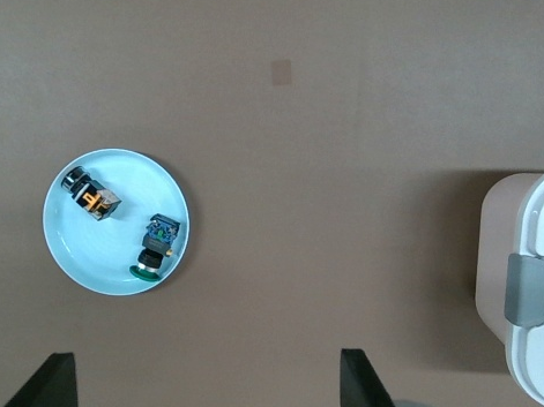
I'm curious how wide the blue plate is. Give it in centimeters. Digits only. 18.5
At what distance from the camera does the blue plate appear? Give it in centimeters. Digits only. 57.5
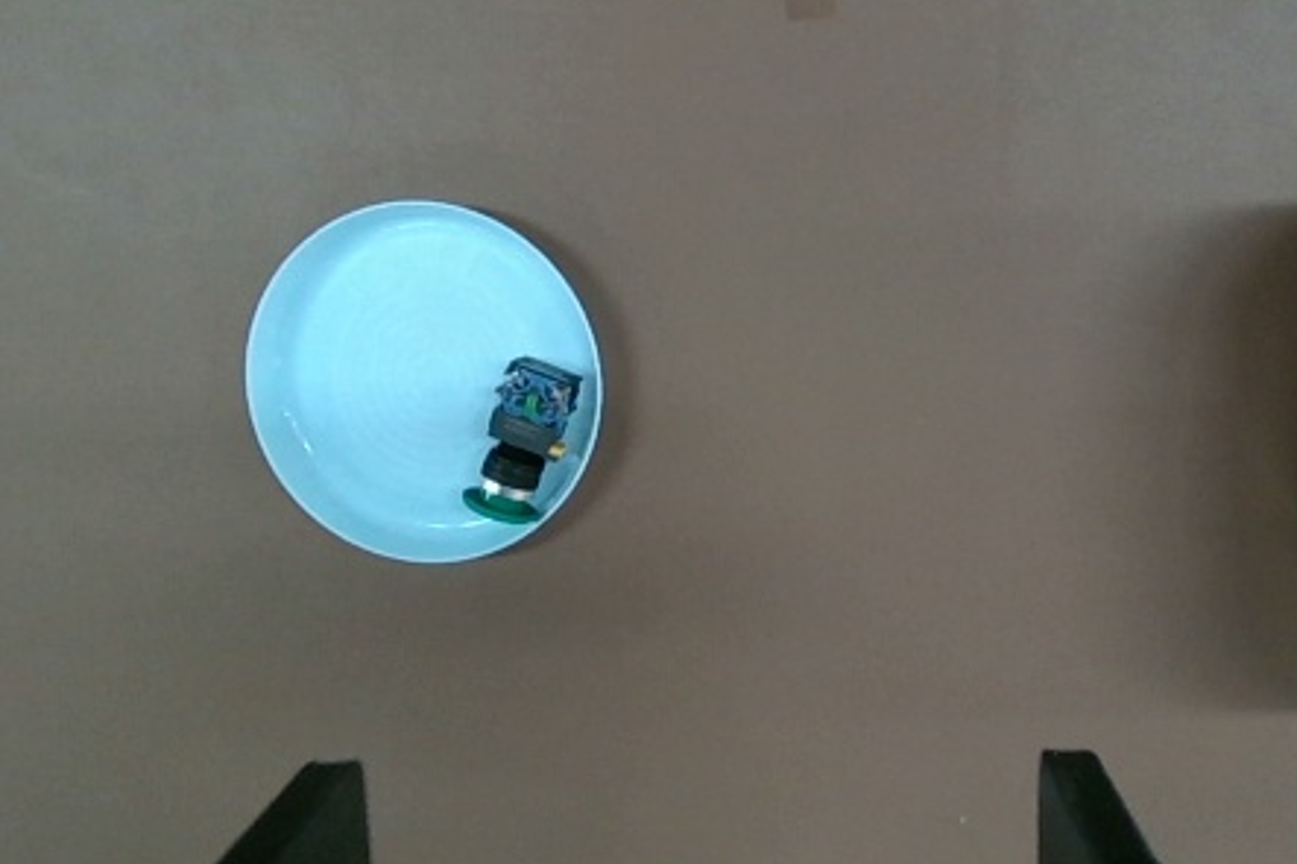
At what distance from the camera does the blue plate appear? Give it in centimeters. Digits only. 58.2
